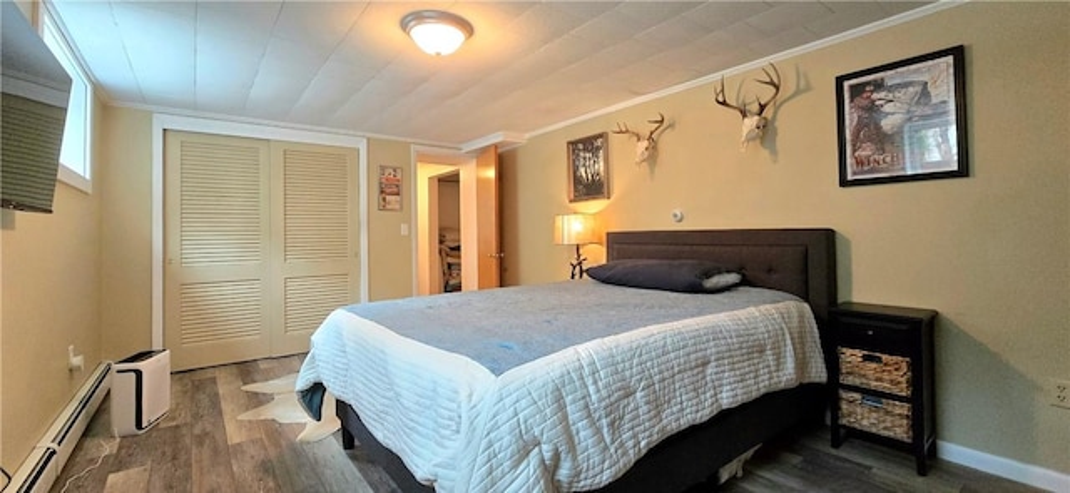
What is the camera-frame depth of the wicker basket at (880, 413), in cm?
200.2
